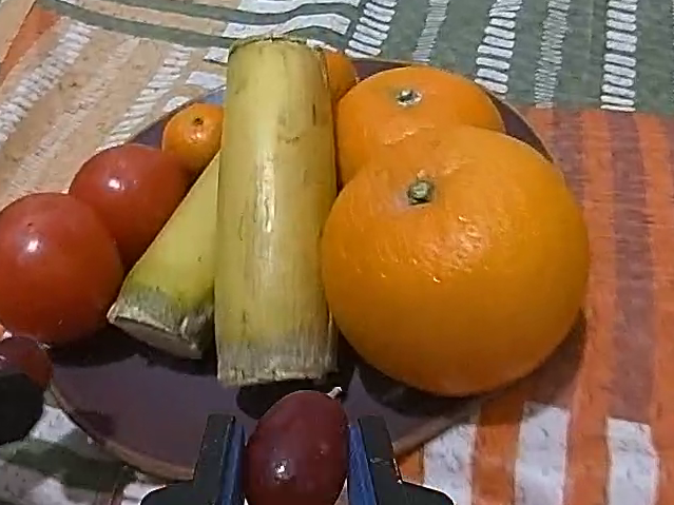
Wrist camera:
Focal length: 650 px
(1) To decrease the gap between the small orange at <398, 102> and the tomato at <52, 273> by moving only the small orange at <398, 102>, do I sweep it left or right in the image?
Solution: Left.
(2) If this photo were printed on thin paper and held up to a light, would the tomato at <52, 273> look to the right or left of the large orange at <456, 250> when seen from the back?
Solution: Right.
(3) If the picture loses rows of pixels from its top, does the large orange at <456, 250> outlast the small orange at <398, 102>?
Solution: Yes.
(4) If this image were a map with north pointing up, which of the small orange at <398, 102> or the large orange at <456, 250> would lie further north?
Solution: The small orange.
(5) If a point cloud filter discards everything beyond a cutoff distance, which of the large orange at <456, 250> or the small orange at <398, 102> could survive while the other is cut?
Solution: The large orange.
